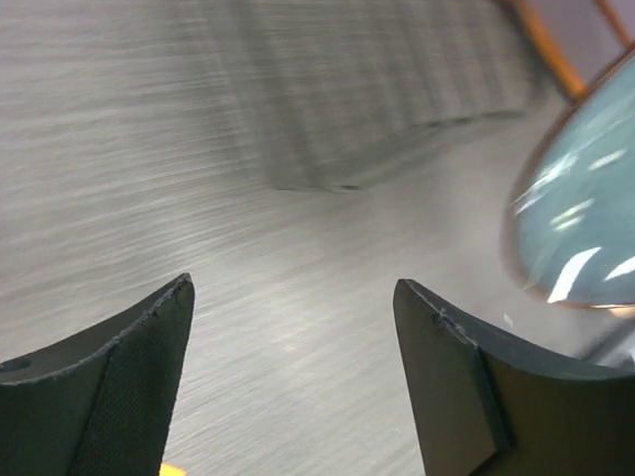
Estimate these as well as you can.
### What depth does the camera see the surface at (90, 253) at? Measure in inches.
I'd say 10.9 in.

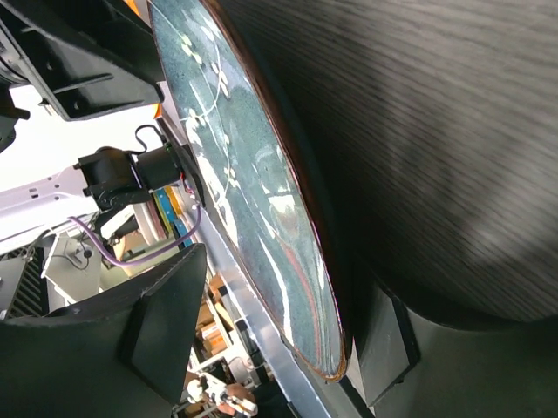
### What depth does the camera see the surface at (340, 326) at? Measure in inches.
I'd say 4.6 in.

